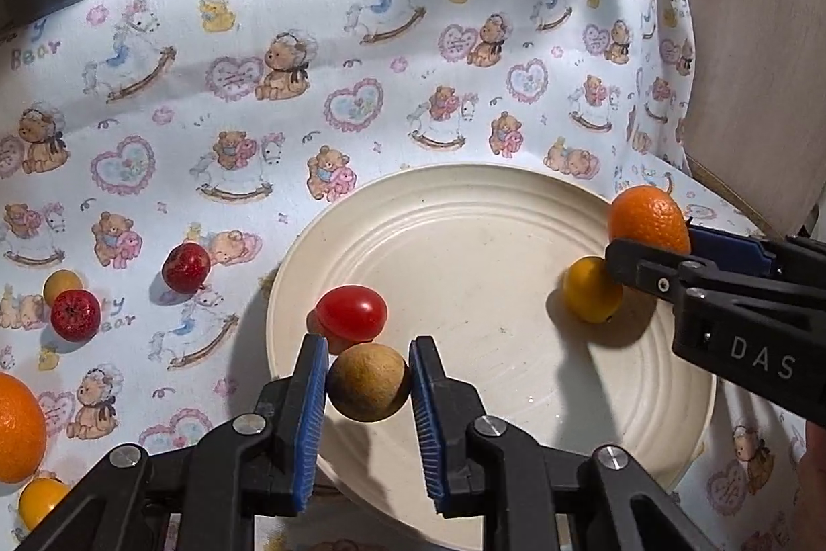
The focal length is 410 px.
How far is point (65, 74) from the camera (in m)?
0.142
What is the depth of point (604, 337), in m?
0.163
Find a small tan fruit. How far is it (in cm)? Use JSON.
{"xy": [61, 281], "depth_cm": 17.6}
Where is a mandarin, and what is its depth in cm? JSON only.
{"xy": [643, 214], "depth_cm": 14.4}
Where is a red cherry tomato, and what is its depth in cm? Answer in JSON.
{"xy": [348, 312], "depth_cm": 16.1}
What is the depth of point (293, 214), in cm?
23.3
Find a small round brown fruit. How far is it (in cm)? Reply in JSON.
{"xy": [366, 384], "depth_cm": 10.4}
